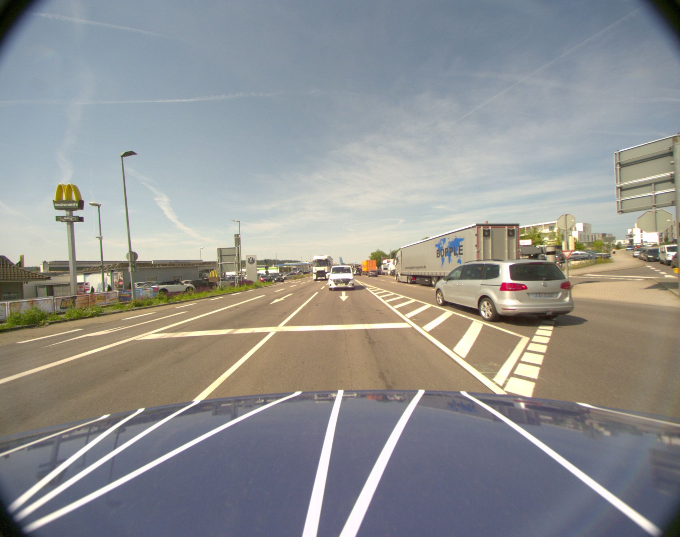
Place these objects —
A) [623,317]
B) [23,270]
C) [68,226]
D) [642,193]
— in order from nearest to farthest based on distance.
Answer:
[623,317] < [642,193] < [23,270] < [68,226]

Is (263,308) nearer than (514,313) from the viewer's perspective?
No

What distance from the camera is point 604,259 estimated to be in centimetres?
3056

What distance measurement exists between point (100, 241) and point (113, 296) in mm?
4403

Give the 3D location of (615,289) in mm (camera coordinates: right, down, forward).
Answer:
(14808, 1009, 12891)

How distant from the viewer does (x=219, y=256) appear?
2380 centimetres

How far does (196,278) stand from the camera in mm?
37499

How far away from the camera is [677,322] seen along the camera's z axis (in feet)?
21.7

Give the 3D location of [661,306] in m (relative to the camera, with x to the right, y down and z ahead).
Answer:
(11.76, 1.31, 8.76)

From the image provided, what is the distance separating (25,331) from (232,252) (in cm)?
1537

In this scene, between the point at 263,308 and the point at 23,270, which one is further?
the point at 23,270

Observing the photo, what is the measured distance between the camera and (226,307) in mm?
12163

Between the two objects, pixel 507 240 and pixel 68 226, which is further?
pixel 68 226

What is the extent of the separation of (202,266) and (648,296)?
149 ft

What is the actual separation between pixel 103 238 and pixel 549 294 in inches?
1052

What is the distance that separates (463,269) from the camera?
48.3 feet

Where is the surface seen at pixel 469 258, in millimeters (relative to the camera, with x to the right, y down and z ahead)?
(7521, -720, 14049)

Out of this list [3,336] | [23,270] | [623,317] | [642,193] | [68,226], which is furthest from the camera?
[68,226]

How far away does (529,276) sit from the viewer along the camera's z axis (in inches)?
210

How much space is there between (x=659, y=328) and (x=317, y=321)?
903 centimetres

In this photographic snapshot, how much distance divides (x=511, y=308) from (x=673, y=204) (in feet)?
33.0

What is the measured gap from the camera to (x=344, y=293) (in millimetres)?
16322

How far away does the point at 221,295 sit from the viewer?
18.6 m
